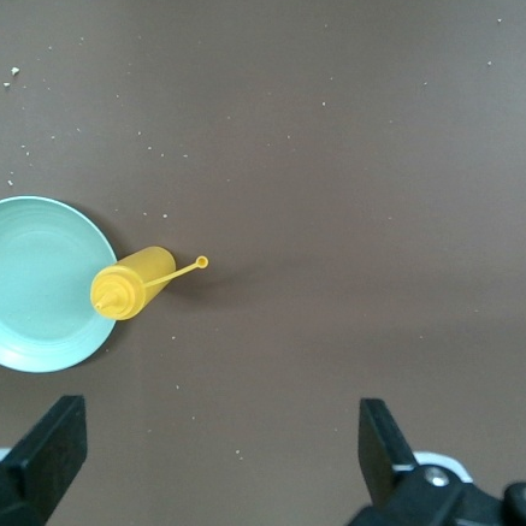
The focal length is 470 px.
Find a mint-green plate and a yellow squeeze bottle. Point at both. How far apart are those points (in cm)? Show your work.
Mint-green plate: pixel (23, 261), depth: about 53.0 cm
Yellow squeeze bottle: pixel (128, 284), depth: about 38.4 cm
Gap across the image: about 16.2 cm
Depth gap = 53.0 - 38.4 = 14.6 cm
Straight-line distance = sqrt(gap across the image^2 + depth gap^2) = sqrt(16.2^2 + 14.6^2) = 21.8 cm
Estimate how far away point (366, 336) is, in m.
0.539
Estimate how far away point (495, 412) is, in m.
0.549
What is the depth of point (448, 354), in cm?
54.2
